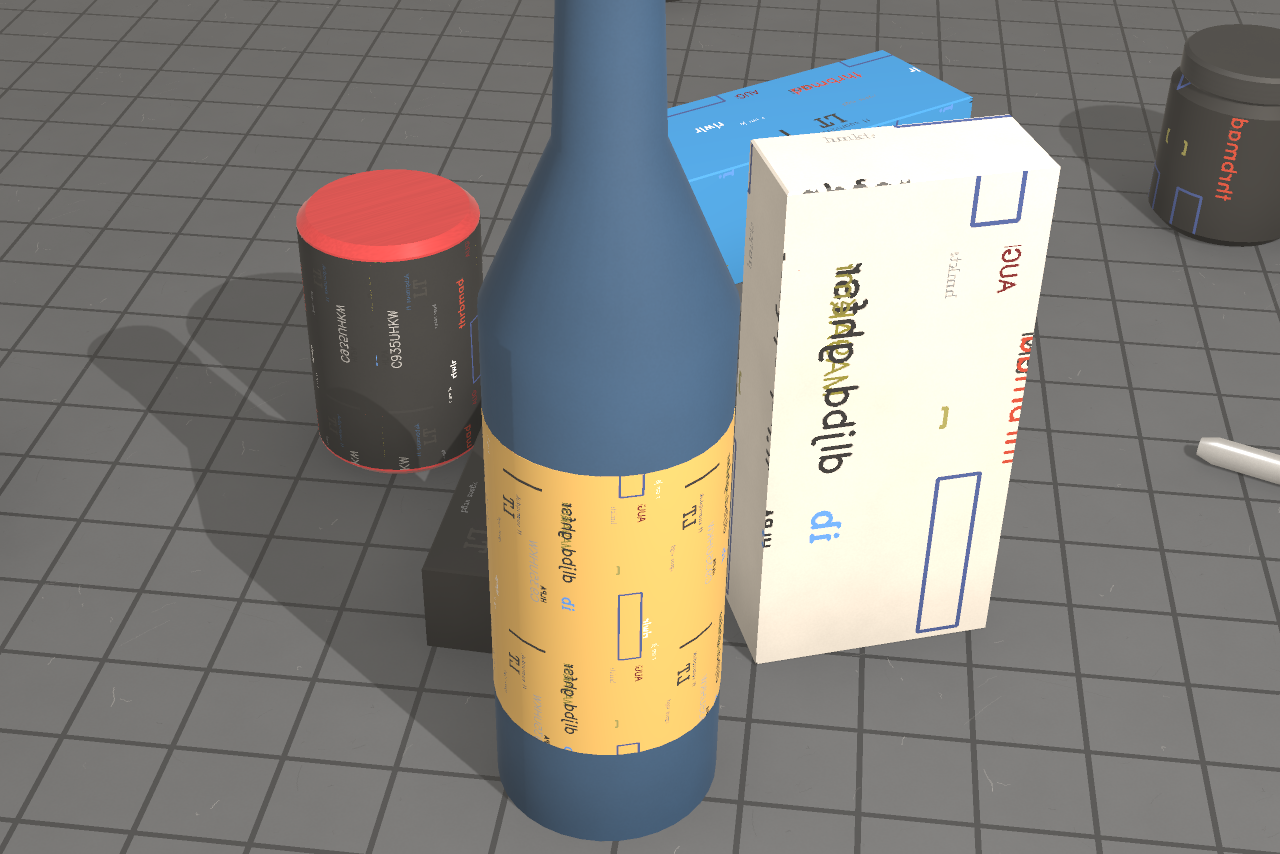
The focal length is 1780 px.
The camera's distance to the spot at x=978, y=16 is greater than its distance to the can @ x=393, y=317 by 47.7 cm.
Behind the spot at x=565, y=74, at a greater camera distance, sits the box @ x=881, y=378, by 13.4 cm.
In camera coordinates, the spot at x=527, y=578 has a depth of 53.8 cm.
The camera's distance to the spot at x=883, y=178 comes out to 55.9 cm.
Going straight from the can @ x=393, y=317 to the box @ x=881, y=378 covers 21.1 cm.
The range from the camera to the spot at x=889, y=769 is 62.0 cm.
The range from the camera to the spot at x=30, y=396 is 80.2 cm.
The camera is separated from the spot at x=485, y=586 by 64.6 cm.
